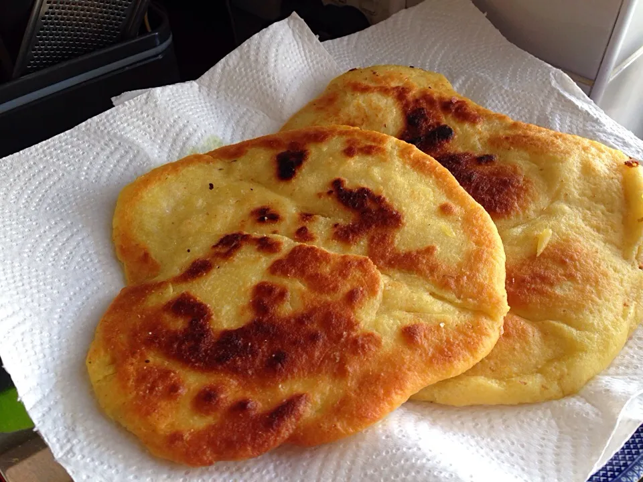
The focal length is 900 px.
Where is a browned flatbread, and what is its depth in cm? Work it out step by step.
Position in the image: (291, 291)
Edge pixels: (87, 365), (492, 224)
Size in the image = √((492 − 87)² + (365 − 224)²) = 429 px
Real size ≈ 17.5 cm
Distance from the camera = focal length × real size ÷ size in the image = 900 × 17.5 ÷ 429 = 36.7 cm
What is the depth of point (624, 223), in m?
0.40
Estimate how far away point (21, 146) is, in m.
0.45
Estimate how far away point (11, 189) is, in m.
0.42
